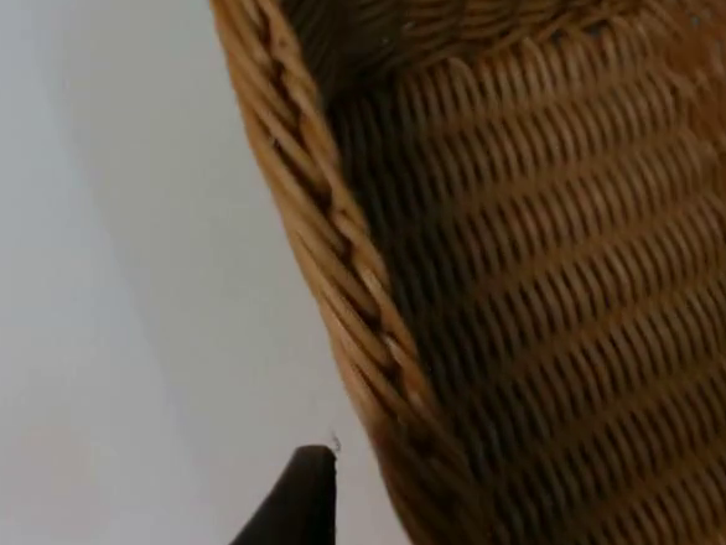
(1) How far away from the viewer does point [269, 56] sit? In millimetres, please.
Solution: 149
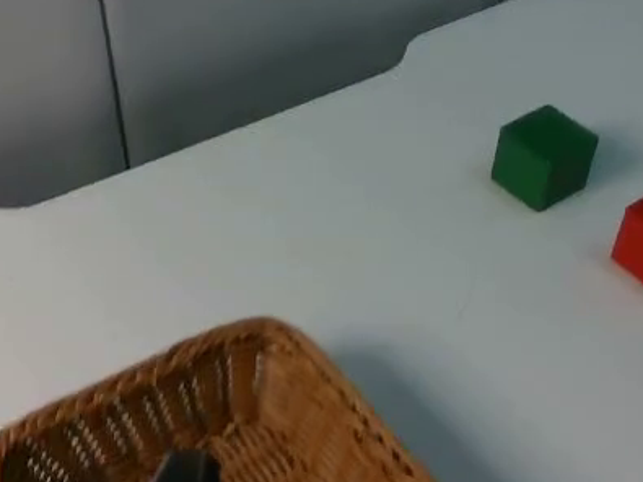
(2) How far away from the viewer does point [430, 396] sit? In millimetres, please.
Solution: 617
